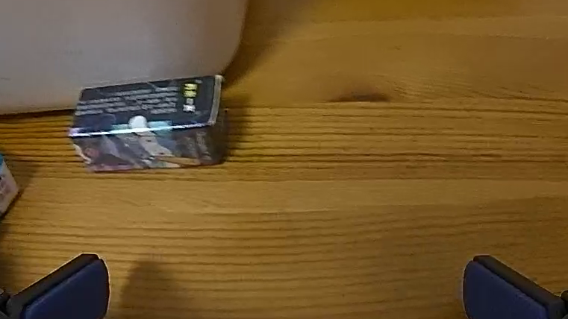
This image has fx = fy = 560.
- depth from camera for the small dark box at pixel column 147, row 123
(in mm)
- 177 mm
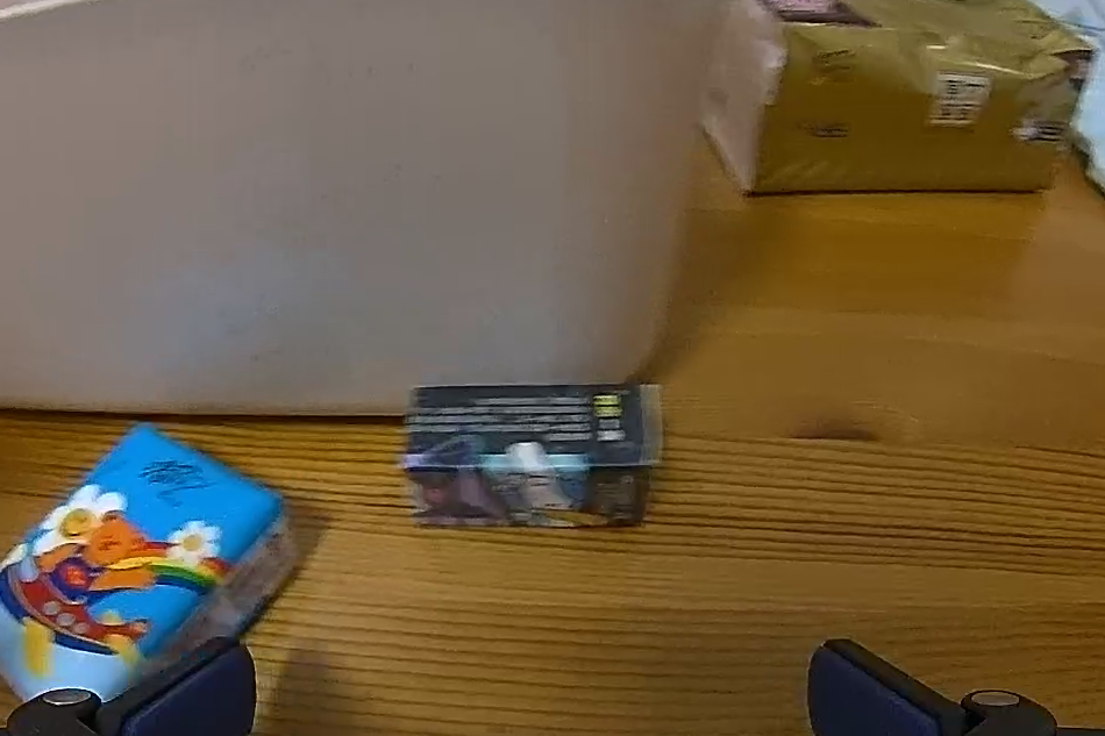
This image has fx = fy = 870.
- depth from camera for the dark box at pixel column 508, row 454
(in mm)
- 173 mm
